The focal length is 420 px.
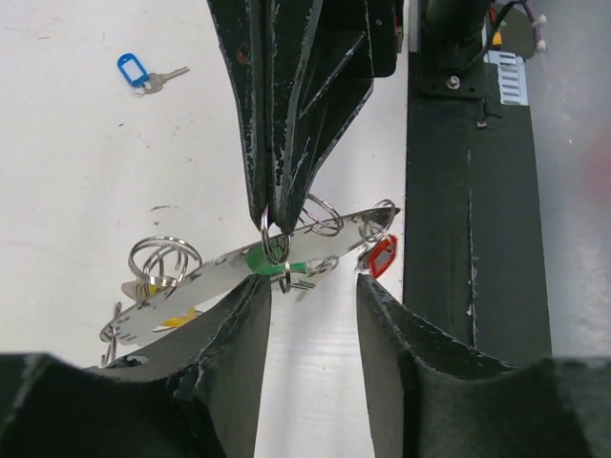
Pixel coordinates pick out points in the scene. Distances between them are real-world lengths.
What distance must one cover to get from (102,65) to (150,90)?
0.07 metres

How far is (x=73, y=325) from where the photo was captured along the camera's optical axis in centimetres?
36.2

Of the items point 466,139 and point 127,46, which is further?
point 127,46

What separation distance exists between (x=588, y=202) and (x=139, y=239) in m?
0.43

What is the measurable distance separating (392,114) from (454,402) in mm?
419

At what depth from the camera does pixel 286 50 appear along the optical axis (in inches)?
4.90

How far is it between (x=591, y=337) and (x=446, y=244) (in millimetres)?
145

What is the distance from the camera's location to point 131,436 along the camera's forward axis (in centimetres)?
4.8

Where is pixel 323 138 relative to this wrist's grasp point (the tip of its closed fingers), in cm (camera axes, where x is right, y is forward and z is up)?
(0.4, 1.0, 5.4)

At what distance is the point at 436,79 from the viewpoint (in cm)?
44.2

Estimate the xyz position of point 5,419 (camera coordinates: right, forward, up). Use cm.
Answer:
(-2.3, 3.2, -1.4)

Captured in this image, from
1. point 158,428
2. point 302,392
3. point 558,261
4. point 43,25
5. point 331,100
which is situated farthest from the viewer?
point 43,25

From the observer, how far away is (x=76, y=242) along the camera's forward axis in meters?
0.39

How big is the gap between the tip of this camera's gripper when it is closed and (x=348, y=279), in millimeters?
226

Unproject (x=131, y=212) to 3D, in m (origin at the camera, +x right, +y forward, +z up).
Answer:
(-0.166, 0.399, 0.016)

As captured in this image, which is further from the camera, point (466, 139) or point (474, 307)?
point (466, 139)

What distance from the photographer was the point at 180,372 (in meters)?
0.07

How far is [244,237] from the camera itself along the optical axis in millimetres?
387

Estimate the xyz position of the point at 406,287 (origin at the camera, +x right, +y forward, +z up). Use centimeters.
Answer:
(9.0, 36.7, -5.2)

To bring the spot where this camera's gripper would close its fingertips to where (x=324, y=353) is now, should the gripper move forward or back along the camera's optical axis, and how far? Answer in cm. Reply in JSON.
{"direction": "forward", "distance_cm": 19.9}

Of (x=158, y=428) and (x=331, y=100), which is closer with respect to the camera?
(x=158, y=428)

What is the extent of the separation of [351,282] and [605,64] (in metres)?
0.39

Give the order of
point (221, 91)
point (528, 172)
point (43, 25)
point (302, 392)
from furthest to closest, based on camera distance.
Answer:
point (43, 25) > point (221, 91) > point (528, 172) > point (302, 392)

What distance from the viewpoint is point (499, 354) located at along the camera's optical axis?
13.58 inches

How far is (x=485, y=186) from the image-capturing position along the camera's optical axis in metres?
0.40

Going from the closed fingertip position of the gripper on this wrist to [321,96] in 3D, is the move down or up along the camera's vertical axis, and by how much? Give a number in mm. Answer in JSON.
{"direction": "up", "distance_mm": 66}

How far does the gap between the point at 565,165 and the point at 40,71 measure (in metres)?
0.57
